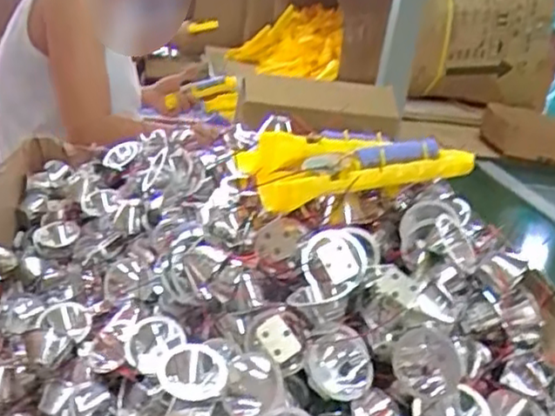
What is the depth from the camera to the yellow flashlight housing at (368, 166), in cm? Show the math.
Opposite edges: (236, 165), (474, 165)
Physical size parallel to the image plane ~ 18.7 cm
Apparent size = 474 - 236 = 238 px
Focal length ~ 670 px
Depth = focal length * physical size / apparent size = 670 * 18.7 / 238 = 52.6 cm
